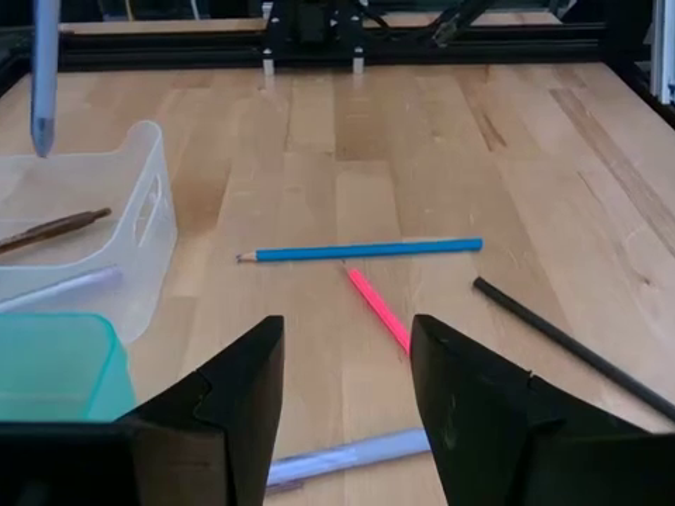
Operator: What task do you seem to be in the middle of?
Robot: Tidying pens and pencils into a bin
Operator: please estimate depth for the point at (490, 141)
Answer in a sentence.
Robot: The camera is separated from the point at (490, 141) by 43 cm.
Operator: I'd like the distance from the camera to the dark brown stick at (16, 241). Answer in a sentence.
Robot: Relative to the camera, the dark brown stick at (16, 241) sits at a depth of 32 cm.
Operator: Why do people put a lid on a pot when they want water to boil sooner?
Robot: The lid traps heat and steam, so the water warms up faster.
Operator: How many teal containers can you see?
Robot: One
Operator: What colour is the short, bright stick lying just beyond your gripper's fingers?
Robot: Bright pink
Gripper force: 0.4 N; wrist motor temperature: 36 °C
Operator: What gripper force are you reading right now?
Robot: The gripper force reads 0.4 N.
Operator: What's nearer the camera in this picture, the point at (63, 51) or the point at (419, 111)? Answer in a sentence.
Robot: Comparing how far the point at (63, 51) and the point at (419, 111) are from the camera, the nearer is the point at (419, 111).
